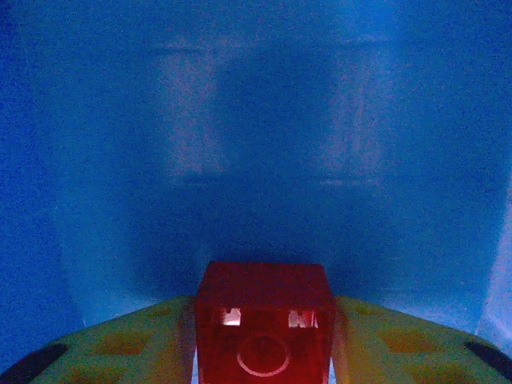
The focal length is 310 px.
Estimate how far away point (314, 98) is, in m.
0.077
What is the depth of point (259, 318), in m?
0.079
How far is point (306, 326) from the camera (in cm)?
8.0
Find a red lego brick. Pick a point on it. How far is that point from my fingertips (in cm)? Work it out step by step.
Where the fingertips would meet: at (261, 311), depth ≈ 9.3 cm
Red lego brick: at (266, 315), depth ≈ 7.9 cm
Ahead = object depth - fingertip depth = 7.9 - 9.3 = -1.4 cm
Right of the fingertips ≈ 0.1 cm
Down from the fingertips ≈ -0.4 cm
Straight-line distance = sqrt(ahead^2 + right^2 + down^2) = sqrt((-1.4)^2 + 0.1^2 + (-0.4)^2) = 1.5 cm
